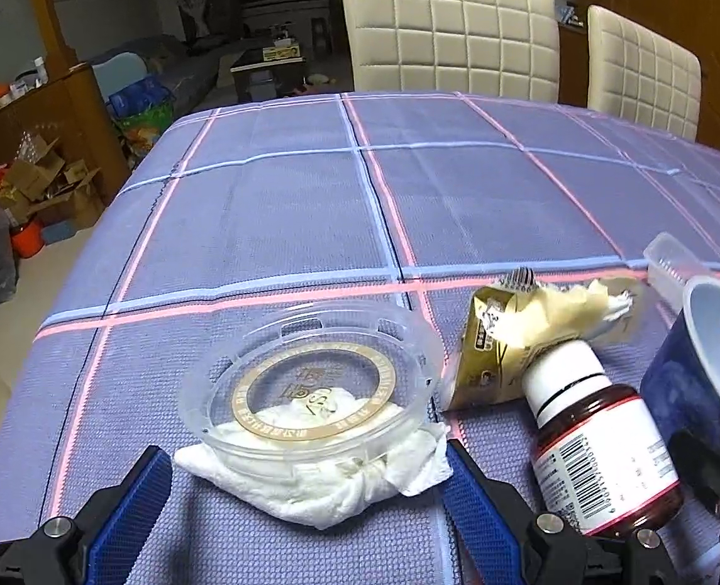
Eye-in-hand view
The crumpled white tissue near (335, 488) — depth in m?
Answer: 0.098 m
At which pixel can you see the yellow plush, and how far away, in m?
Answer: Not in view
Locate the white cap and estimate the distance from the camera (m).
Answer: (563, 374), 0.111 m
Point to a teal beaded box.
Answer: Not found
